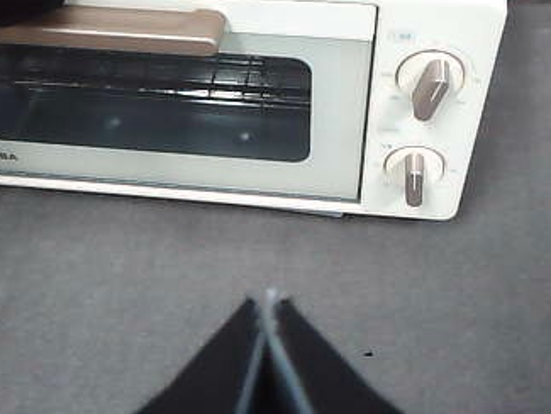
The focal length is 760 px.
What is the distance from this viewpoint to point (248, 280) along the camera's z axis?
515mm

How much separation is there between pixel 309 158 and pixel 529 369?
0.611ft

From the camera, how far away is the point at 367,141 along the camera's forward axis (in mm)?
463

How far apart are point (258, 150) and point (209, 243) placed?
87 millimetres

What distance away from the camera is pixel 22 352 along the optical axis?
1.579 feet

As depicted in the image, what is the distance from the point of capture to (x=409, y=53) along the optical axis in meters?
0.405

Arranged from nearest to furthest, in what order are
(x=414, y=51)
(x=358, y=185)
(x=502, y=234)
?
(x=414, y=51), (x=358, y=185), (x=502, y=234)

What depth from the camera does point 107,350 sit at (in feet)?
1.583

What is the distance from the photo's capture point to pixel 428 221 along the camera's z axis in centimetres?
54.5

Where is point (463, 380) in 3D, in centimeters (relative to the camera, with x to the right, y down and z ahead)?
(11.4, 10.5, 47.1)

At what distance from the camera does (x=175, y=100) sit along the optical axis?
1.506ft

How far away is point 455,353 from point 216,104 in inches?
8.41

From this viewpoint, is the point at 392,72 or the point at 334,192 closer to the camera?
the point at 392,72

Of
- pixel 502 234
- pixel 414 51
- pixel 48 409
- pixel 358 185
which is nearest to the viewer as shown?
pixel 414 51

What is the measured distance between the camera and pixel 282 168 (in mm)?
493

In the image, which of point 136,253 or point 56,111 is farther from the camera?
point 136,253

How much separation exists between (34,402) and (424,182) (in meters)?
0.271

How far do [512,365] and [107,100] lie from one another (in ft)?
0.973

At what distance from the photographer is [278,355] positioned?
0.358 ft

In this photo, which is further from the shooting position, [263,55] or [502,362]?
[502,362]

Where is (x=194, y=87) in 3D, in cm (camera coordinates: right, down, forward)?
(-4.8, -7.1, 44.8)

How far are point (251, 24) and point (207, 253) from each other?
18.4 cm

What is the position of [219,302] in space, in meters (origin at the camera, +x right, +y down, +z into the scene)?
(-0.037, 0.063, 0.504)
